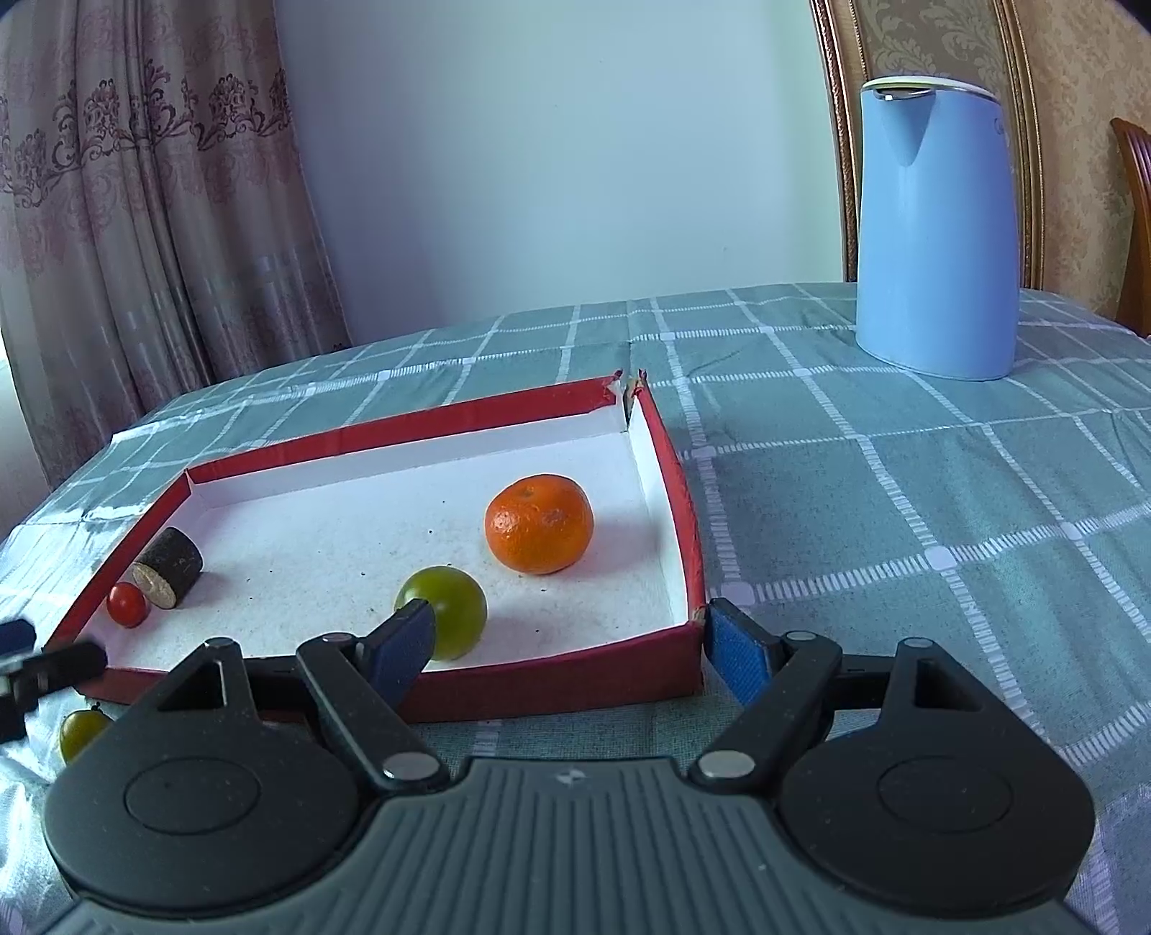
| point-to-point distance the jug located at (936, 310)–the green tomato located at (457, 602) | 37.4 cm. |
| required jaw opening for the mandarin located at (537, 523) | 4.4 cm. |
